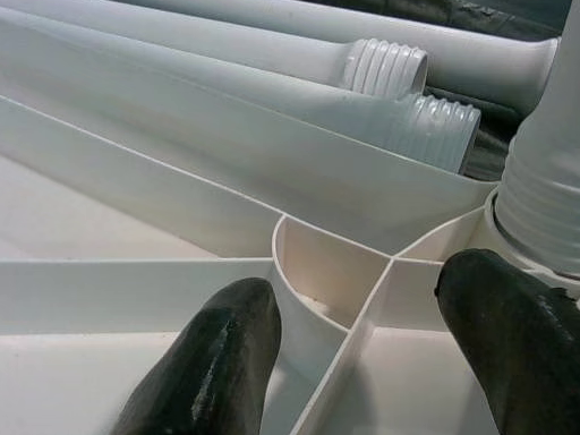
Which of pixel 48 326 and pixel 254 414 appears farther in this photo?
pixel 48 326

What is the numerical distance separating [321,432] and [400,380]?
2.7 cm

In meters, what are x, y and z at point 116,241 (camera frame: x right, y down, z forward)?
(-0.069, 0.010, 0.189)

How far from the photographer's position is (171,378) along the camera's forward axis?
6.4 cm

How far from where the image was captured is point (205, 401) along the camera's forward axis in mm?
61

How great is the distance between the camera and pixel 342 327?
124 mm

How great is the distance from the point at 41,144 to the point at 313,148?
12.3 cm

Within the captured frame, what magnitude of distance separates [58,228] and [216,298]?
139mm

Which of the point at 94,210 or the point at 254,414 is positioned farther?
the point at 94,210

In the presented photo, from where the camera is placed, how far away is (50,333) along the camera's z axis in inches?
6.18

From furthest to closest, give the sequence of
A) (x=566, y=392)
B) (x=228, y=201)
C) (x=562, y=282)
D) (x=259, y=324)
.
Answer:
(x=228, y=201) > (x=562, y=282) > (x=259, y=324) > (x=566, y=392)

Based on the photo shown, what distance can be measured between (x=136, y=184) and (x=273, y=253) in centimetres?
8.3

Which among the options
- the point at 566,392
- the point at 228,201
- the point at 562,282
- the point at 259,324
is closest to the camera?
the point at 566,392

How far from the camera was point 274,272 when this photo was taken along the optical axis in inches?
5.14

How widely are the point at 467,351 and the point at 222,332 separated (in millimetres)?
50

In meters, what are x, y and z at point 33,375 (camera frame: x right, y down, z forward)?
(-0.080, 0.049, 0.149)

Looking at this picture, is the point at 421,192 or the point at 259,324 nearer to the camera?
the point at 259,324

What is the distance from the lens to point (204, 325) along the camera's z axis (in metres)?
0.07

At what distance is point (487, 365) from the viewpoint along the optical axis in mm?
80

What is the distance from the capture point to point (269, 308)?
91 millimetres

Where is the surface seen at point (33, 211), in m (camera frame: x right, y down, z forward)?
(-0.108, -0.002, 0.203)

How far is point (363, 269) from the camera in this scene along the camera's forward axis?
14.3 centimetres

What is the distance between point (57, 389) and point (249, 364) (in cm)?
9.8
